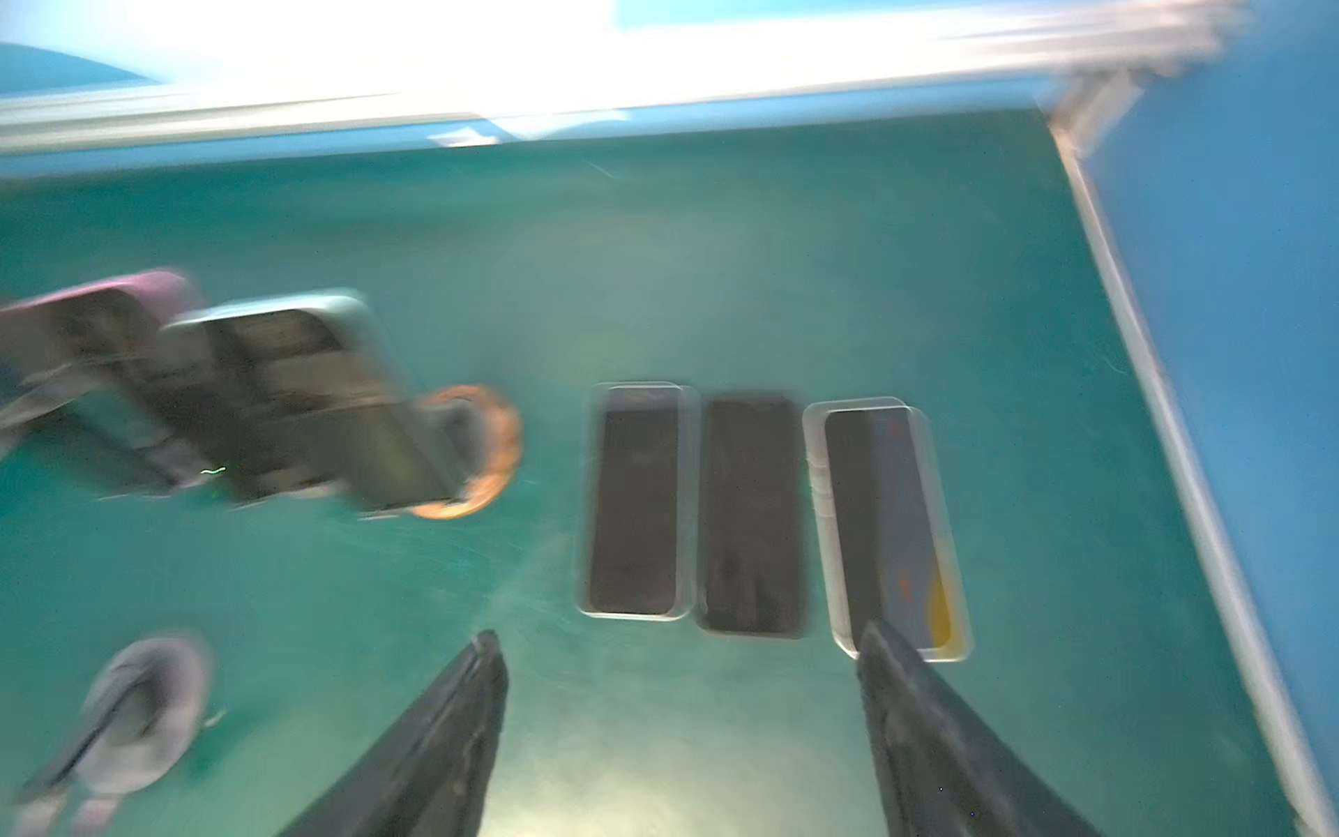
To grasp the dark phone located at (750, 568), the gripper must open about 66 millimetres.
